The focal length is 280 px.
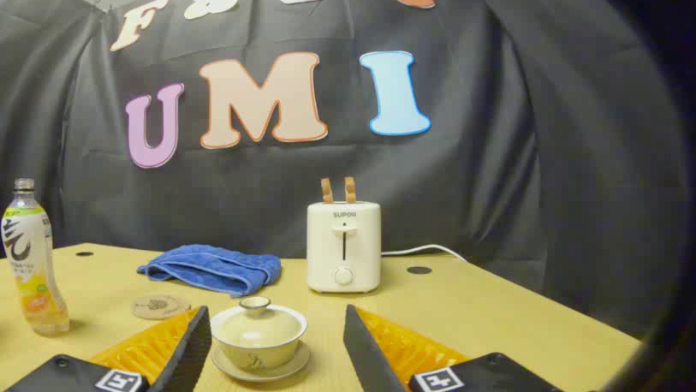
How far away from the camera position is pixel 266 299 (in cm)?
23.5

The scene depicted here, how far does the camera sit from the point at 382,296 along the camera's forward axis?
0.472 meters

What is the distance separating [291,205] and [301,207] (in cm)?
3.2

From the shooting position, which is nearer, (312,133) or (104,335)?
(104,335)

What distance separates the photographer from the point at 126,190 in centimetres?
77.2

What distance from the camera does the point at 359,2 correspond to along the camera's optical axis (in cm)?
79.4

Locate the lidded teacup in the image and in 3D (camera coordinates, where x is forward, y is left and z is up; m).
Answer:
[258, 333], at (0.205, 0.073, -0.139)

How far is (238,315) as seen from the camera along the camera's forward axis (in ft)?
0.731

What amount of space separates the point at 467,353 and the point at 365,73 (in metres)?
0.846

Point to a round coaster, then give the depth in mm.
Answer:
[158, 307], 321 mm

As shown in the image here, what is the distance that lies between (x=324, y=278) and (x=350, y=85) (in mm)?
650

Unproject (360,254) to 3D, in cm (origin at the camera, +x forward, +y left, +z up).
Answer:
(47.8, -2.6, -11.7)

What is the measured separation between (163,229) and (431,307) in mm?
870

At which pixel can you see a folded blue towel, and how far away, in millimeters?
(212, 266), 477 millimeters

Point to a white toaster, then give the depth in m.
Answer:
(342, 246), 0.477 m

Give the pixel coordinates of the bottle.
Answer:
(33, 262)

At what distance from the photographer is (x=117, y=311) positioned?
271 millimetres

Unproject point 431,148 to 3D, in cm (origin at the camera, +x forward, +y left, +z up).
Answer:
(78.4, -25.2, 15.7)

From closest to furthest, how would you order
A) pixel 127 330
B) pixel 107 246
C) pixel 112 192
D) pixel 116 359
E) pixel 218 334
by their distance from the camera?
pixel 116 359 < pixel 218 334 < pixel 127 330 < pixel 107 246 < pixel 112 192

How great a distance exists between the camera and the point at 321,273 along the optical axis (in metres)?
0.479

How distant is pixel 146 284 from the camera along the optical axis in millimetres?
413

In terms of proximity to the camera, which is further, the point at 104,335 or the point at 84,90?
the point at 84,90
